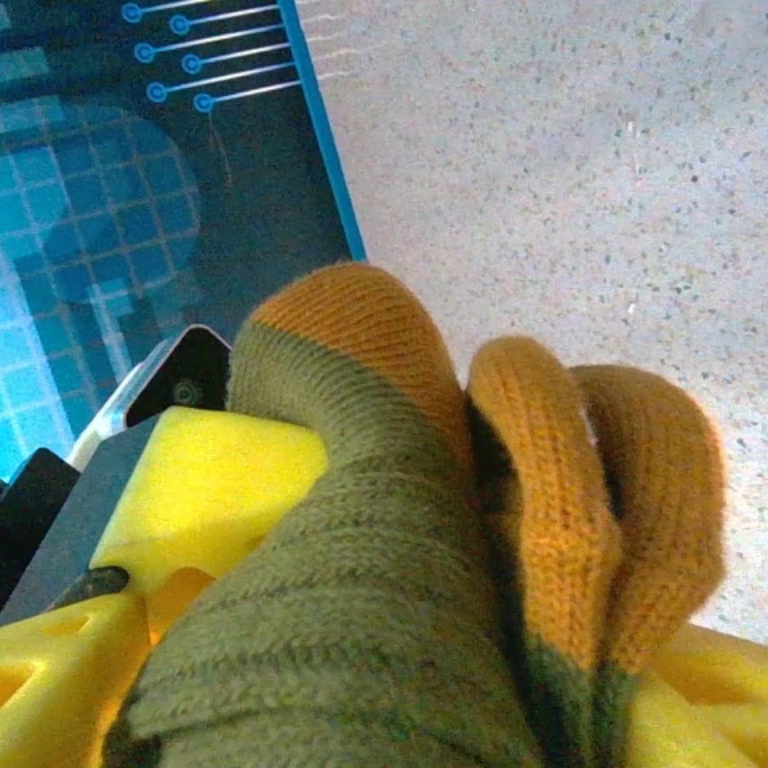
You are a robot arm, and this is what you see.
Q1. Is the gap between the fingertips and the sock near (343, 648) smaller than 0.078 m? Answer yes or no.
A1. yes

